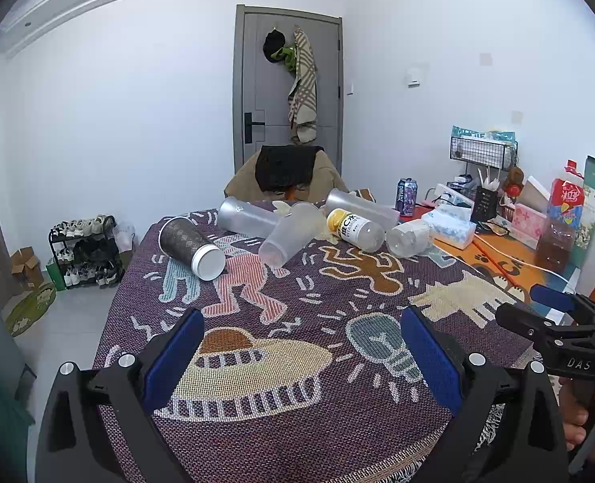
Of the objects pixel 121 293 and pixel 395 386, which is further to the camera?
pixel 121 293

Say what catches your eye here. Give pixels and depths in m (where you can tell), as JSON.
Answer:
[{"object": "draped chair", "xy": [287, 173], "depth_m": 1.144}, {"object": "shoe rack", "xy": [86, 249]}, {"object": "yellow-capped bottle", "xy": [356, 229], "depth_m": 0.495}, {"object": "clear bottle", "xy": [410, 237]}]

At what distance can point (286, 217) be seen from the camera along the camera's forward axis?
49.8cm

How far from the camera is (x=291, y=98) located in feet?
5.413

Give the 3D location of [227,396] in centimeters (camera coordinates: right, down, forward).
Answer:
(-7.4, 16.1, 21.3)

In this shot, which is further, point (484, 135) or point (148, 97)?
point (148, 97)

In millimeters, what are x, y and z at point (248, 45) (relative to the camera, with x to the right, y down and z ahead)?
(-373, -1464, 1388)

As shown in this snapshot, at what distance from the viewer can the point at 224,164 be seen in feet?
5.749

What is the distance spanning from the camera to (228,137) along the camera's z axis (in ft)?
5.502

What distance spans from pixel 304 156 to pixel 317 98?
97.5cm

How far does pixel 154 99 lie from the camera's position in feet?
4.444

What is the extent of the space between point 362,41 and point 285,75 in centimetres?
66.4

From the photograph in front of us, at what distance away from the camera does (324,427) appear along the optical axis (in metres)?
0.184

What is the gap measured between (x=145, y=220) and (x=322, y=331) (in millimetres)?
1882

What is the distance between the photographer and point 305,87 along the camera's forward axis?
155.5 centimetres

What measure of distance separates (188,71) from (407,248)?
6.042 feet

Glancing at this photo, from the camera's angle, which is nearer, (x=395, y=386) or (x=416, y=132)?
(x=395, y=386)

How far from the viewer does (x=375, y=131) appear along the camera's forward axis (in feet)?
4.984
